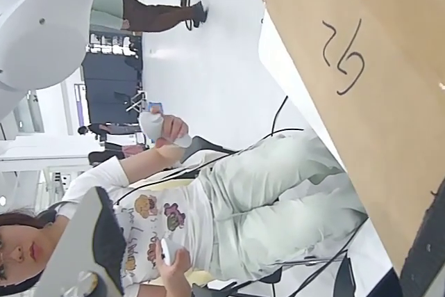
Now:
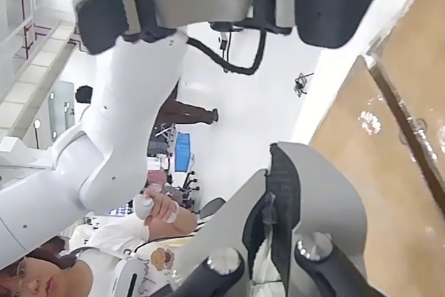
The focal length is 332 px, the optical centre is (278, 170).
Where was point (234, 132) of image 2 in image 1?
[207, 90]
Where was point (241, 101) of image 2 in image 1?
[209, 56]
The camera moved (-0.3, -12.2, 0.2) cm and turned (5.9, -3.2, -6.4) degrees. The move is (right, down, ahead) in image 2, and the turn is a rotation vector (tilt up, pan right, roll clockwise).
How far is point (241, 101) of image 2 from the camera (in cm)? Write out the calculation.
Same point in image 1: (209, 56)
Lens distortion: small
Corrected for the turn = (209, 56) rotated by (-5.9, 3.2, 6.4) degrees = (241, 88)
Shift in y = 88 - 101 = -13 px
Pixels from centre = 88 - 170 = -82 px
Depth = (focal length * move down - pixels from centre * move ahead) / shift = (332 * (-12.2) - (-82) * 0.2) / (-13) = (-4050.4 - (-16.4)) / (-13) = -4034 / (-13) = 310.3 cm
